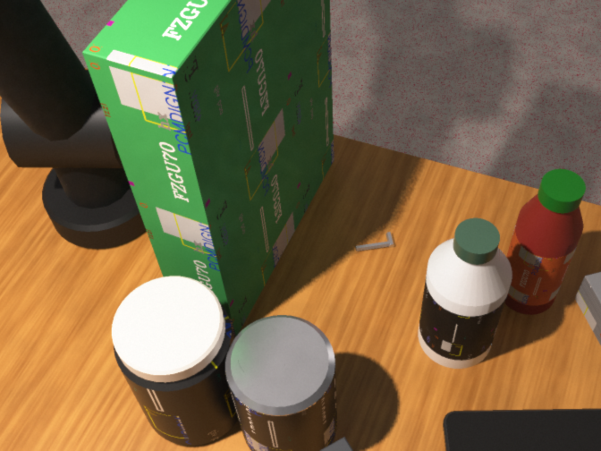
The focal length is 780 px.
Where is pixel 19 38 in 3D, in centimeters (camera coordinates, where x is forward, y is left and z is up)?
(49.1, 18.0, 12.0)

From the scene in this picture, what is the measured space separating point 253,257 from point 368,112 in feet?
4.163

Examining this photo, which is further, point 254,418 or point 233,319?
point 233,319

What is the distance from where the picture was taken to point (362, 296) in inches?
26.46

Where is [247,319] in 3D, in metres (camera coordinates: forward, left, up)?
(0.665, 0.046, -0.080)

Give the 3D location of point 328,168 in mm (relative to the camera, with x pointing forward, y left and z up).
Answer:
(756, -27, 55)

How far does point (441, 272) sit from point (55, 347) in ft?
1.095

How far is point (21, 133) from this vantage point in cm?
61.7

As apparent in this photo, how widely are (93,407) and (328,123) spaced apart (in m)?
0.320

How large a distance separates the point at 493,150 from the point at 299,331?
132.3cm

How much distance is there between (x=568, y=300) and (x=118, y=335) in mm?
375

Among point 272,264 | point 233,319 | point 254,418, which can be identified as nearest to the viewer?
point 254,418

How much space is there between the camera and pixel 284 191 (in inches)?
25.75

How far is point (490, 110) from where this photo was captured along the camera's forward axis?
1832 mm

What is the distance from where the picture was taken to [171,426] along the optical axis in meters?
0.566

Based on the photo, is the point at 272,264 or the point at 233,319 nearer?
the point at 233,319

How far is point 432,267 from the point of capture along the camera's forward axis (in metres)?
0.564

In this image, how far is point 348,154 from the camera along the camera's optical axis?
769mm

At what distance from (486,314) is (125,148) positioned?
27.7 cm

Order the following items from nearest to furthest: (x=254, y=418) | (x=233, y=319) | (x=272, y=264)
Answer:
(x=254, y=418) < (x=233, y=319) < (x=272, y=264)

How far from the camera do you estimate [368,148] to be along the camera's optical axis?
772 mm

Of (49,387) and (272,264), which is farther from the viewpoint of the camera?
(272,264)

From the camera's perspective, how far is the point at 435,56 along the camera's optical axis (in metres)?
1.950
